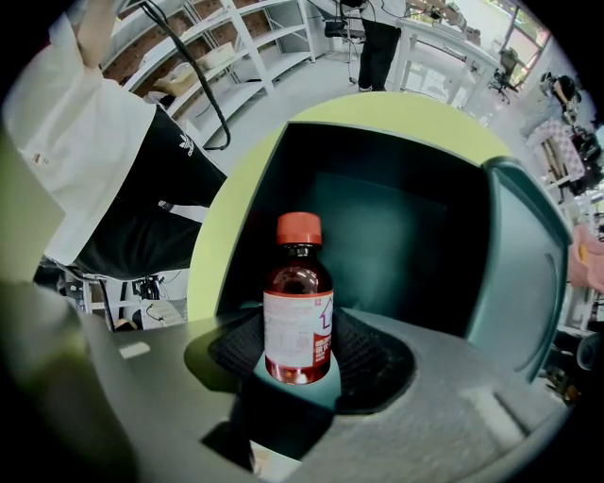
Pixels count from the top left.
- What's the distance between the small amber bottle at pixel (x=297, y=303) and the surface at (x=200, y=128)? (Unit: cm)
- 174.0 centimetres
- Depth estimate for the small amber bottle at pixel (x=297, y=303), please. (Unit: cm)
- 7.7 centimetres
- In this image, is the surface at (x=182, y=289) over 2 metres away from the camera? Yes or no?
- no
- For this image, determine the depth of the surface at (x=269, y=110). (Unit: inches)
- 41.4 inches
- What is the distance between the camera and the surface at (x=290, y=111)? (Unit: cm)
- 100.0 centimetres
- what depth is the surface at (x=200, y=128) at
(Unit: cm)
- 102.1 centimetres
